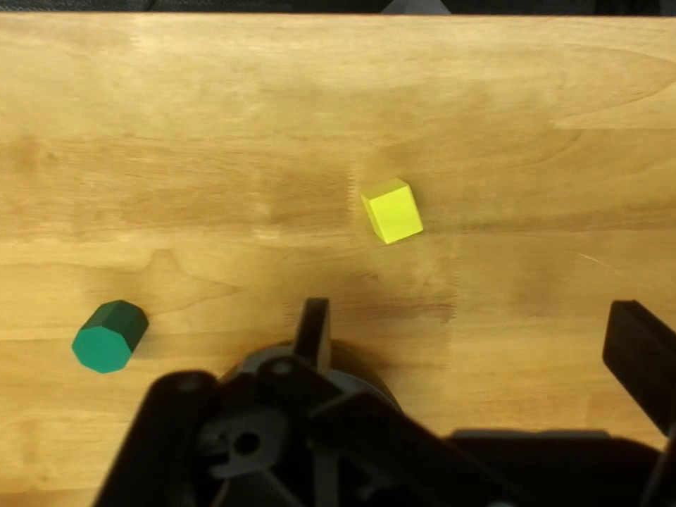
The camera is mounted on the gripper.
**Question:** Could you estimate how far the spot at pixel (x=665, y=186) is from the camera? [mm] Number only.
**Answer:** 368

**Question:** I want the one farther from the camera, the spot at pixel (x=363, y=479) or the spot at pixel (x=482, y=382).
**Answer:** spot at pixel (x=482, y=382)

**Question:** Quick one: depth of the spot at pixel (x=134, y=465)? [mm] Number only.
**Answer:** 87

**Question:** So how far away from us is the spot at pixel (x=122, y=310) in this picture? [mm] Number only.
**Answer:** 389

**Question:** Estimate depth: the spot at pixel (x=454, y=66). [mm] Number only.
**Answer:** 335

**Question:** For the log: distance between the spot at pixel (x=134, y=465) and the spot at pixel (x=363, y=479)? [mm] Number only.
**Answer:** 40

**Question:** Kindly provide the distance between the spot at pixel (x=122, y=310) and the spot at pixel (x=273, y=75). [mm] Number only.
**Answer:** 202

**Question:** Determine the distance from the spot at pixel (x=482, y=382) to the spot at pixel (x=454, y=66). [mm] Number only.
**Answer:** 257

